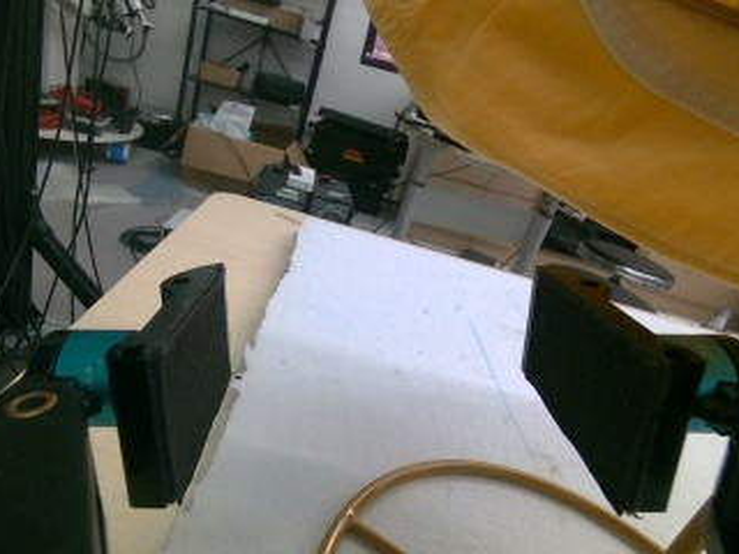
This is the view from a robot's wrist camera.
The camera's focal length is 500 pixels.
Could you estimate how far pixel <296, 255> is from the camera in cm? about 38.7cm
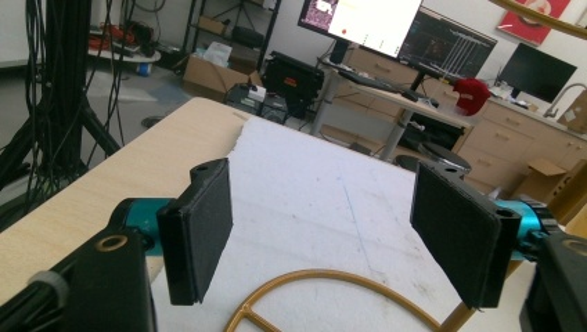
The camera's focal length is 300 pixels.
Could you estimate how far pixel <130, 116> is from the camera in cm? about 180.0cm
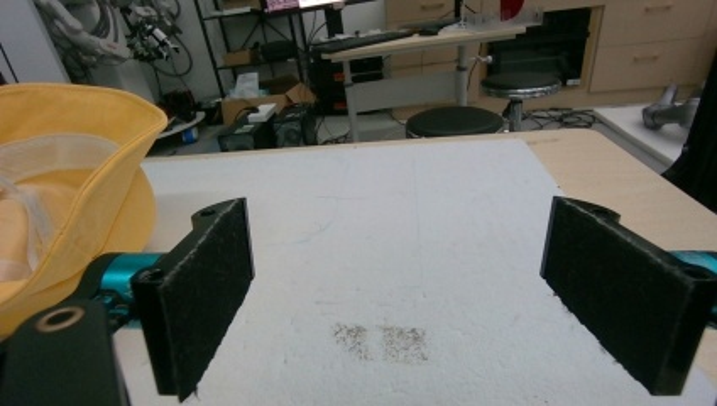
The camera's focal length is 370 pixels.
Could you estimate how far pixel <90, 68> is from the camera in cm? about 250.8cm
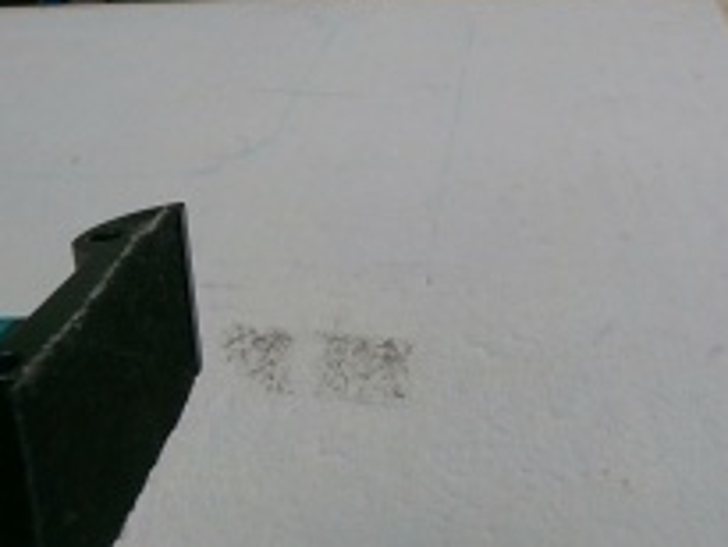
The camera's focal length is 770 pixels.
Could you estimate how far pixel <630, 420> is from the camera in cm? about 18.1cm
